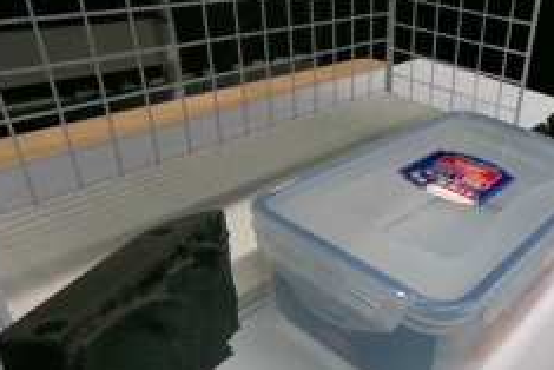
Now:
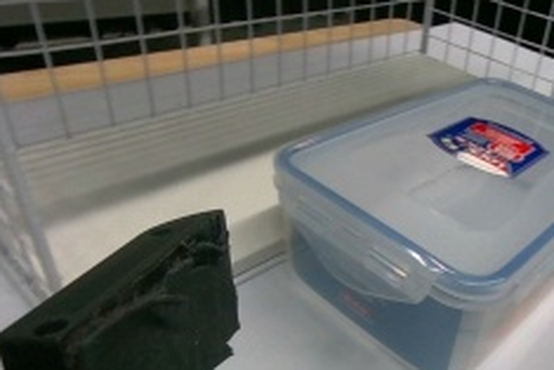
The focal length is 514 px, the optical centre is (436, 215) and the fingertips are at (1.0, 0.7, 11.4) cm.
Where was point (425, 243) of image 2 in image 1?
[397, 275]
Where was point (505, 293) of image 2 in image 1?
[474, 316]
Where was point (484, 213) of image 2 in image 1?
[453, 241]
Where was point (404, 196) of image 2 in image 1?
[375, 231]
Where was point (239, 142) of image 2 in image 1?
[209, 194]
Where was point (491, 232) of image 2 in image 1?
[460, 259]
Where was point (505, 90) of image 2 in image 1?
[472, 122]
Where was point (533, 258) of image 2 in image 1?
[500, 280]
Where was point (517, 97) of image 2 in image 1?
[484, 127]
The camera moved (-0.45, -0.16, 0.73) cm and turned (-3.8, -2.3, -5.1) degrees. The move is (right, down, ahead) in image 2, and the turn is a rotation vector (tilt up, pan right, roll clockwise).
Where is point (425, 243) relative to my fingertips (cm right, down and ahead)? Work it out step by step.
Same point in image 1: (397, 275)
Lens distortion: small
Corrected for the turn = (397, 275) rotated by (3.8, 2.3, 5.1) degrees = (414, 238)
Parallax in x = 414 − 425 = -11 px
Pixels from centre = 414 − 436 = -22 px
Depth = (focal length × move right − pixels from centre × move ahead) / parallax = (514 × (-0.45) − (-22) × 0.73) / (-11) = (-231.3 − (-16.06)) / (-11) = -215.24 / (-11) = 19.6 cm
Right of the camera = (x − centre x) × depth / focal length = (425 − 436) × 19.6 / 514 = -0.4 cm
Down from the camera = (y − centre y) × depth / focal length = (243 − 215) × 19.6 / 514 = 1.1 cm
Offset = (right, down, depth) − fingertips = (-0.4, 1.1, 19.6) − (1.0, 0.7, 11.4) = (-1.4, 0.4, 8.2) cm
Between the fingers? no
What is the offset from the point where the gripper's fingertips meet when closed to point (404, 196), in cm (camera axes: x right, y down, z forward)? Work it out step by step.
Same point in image 1: (375, 231)
Lens distortion: small
Corrected for the turn = (375, 231) rotated by (3.8, 2.3, 5.1) degrees = (396, 192)
Parallax in x = 396 − 404 = -8 px, too small to triangulate
Depth by eye ≈ 21.5 cm
Right of the camera = (x − centre x) × depth / focal length = (404 − 436) × 21.5 / 514 = -1.3 cm
Down from the camera = (y − centre y) × depth / focal length = (196 − 215) × 21.5 / 514 = -0.8 cm
Offset = (right, down, depth) − fingertips = (-1.3, -0.8, 21.5) − (1.0, 0.7, 11.4) = (-2.3, -1.5, 10.1) cm
Between the fingers? no
